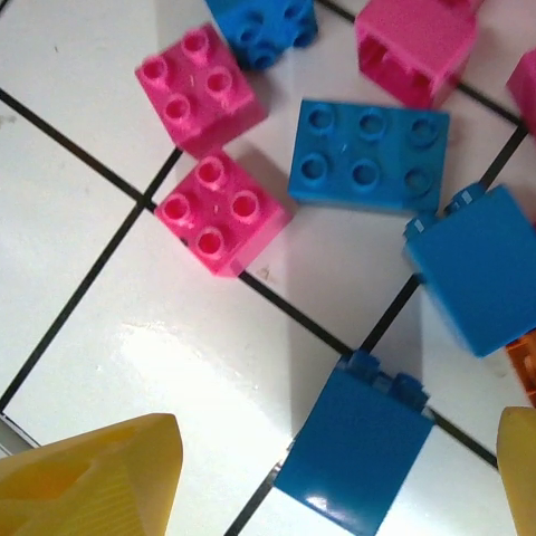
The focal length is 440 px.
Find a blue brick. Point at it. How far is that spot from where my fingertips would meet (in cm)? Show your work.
Where the fingertips would meet: at (336, 435), depth ≈ 9.3 cm
Blue brick: at (361, 156), depth ≈ 13.9 cm
Ahead = object depth - fingertip depth = 13.9 - 9.3 = 4.6 cm
Right of the fingertips ≈ 0.9 cm
Down from the fingertips ≈ -7.1 cm
Distance = sqrt(ahead^2 + right^2 + down^2) = sqrt(4.6^2 + 0.9^2 + (-7.1)^2) = 8.5 cm
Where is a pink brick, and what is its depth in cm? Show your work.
Pixel: (197, 88)
Opposite edges: (159, 116), (238, 69)
Size in pixels = sqrt((238 - 159)^2 + (116 - 69)^2) = 92 px
Physical size ≈ 3.0 cm
Depth = focal length * physical size / size in pixels = 440 * 3.0 / 92 = 14.3 cm
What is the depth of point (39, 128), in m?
0.17
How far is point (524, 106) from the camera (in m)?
0.15
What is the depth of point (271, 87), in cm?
16.3
